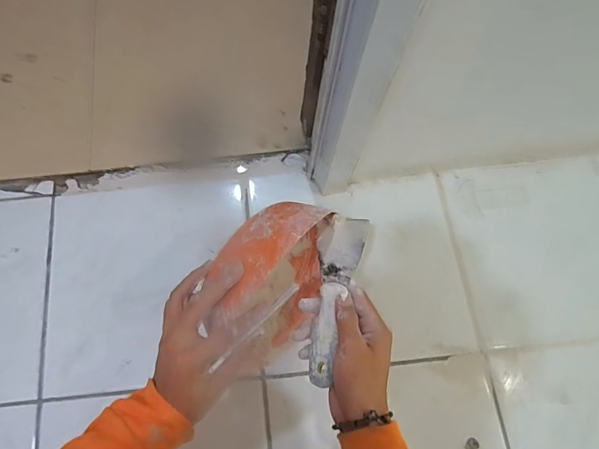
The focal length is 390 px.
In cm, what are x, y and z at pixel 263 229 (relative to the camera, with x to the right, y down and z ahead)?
(-3.8, 0.6, 39.8)

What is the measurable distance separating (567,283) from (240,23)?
719 mm

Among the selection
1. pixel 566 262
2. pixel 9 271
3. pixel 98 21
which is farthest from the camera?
pixel 98 21

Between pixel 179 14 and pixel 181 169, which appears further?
pixel 179 14

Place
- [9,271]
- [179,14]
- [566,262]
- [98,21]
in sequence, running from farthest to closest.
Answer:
[179,14]
[98,21]
[566,262]
[9,271]

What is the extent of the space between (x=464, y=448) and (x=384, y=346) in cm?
24.0

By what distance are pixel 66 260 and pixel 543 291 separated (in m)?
0.689

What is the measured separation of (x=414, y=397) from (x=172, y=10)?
0.774 meters

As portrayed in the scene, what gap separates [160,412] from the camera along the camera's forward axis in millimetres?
350

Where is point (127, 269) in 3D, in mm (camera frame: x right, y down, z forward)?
(-254, 66, 556)

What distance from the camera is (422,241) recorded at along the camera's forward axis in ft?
1.935

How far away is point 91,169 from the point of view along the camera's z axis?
58.9 centimetres

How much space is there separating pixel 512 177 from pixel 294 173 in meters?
0.333

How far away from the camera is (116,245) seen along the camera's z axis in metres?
0.562

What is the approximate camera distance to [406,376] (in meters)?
0.543

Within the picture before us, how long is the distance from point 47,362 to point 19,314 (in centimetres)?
8.2

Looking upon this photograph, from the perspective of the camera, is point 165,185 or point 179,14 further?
point 179,14

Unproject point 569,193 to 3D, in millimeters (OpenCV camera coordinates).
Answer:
(399, -46, 623)

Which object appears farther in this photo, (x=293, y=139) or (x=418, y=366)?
(x=293, y=139)

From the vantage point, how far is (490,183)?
628 mm

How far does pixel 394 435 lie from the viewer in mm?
341

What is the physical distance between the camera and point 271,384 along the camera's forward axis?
1.716 ft

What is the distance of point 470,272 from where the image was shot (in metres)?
0.591
